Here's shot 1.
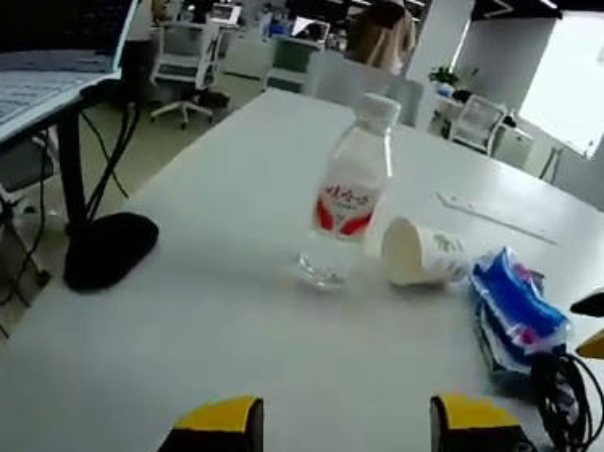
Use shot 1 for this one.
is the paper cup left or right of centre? right
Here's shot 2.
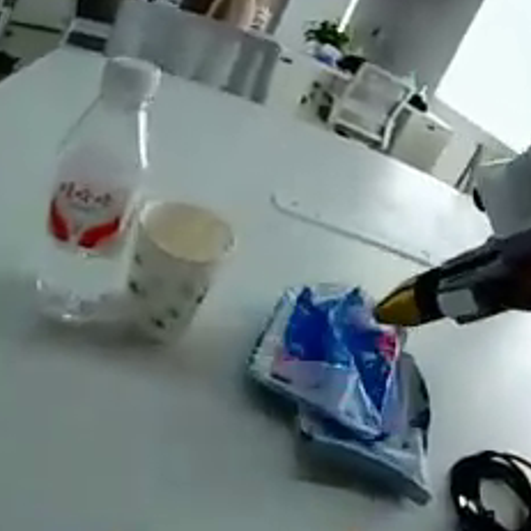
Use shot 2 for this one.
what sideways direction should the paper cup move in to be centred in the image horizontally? right
